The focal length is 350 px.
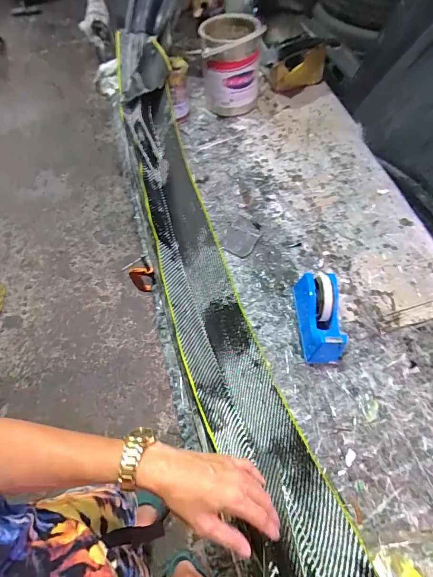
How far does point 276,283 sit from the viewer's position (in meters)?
0.75

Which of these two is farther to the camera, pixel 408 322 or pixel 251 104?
pixel 251 104

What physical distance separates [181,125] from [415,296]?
0.80 meters

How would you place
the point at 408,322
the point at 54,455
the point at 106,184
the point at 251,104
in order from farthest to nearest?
1. the point at 106,184
2. the point at 251,104
3. the point at 408,322
4. the point at 54,455

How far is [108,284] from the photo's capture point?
1.72m

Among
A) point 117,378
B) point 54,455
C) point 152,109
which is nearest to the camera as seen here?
point 54,455

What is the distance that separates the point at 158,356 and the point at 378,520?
42.87 inches

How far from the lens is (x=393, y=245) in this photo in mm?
771

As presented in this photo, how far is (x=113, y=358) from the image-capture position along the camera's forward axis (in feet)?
4.95

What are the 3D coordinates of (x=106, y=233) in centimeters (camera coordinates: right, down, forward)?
(-59.8, -29.8, 189.0)

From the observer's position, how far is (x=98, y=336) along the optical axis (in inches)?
62.54

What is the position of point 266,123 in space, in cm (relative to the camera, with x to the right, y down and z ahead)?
(15.0, -49.2, 104.0)

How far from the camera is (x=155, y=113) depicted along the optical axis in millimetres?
927

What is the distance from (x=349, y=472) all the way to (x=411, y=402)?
6.53 inches

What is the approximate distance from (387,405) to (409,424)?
0.144 feet

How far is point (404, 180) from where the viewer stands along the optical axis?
5.021ft

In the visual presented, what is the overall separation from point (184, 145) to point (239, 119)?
7.94 inches

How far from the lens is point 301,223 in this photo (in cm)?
83.4

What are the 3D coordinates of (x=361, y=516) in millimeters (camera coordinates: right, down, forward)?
(217, 342, 521)

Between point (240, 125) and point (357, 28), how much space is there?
186.9cm

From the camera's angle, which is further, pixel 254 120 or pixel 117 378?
pixel 117 378

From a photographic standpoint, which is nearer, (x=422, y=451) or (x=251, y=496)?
(x=251, y=496)

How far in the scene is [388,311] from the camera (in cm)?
69.8
